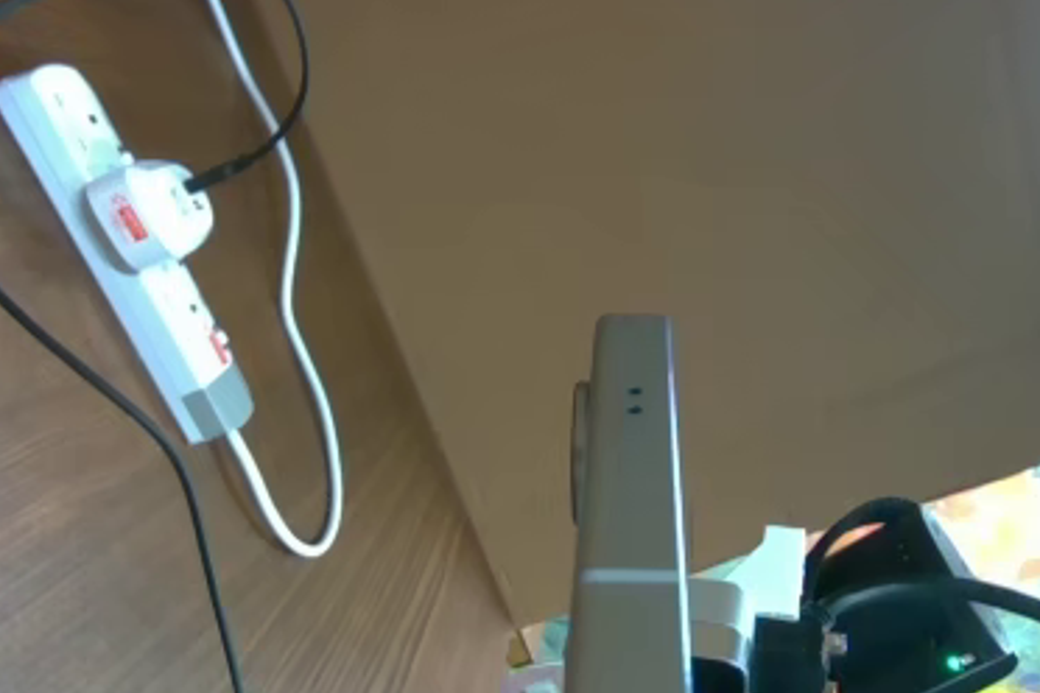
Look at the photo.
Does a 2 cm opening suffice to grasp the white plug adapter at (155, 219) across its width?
no
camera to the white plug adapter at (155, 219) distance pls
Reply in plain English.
Close to 45.0 cm.
